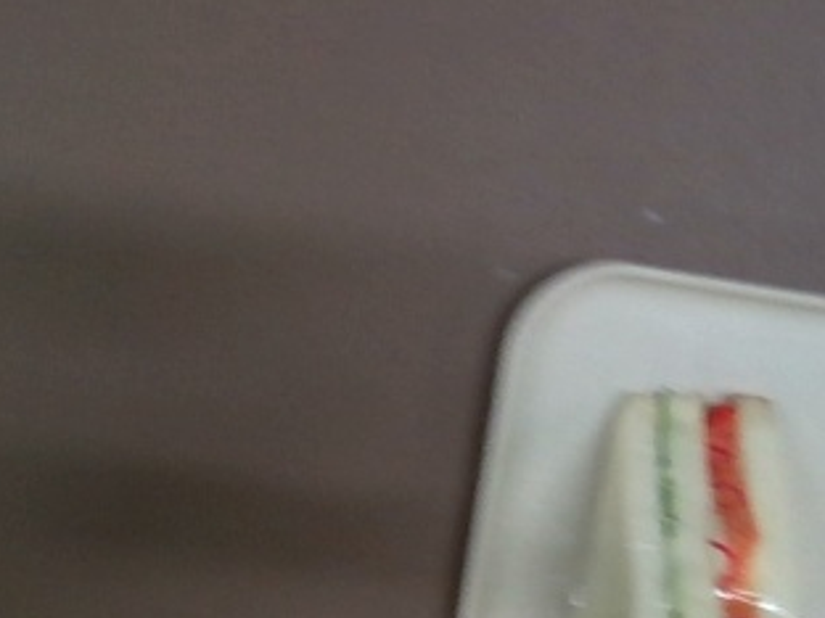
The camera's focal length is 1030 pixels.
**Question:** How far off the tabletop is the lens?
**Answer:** 331 millimeters

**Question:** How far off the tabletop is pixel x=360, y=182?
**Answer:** 0 millimeters

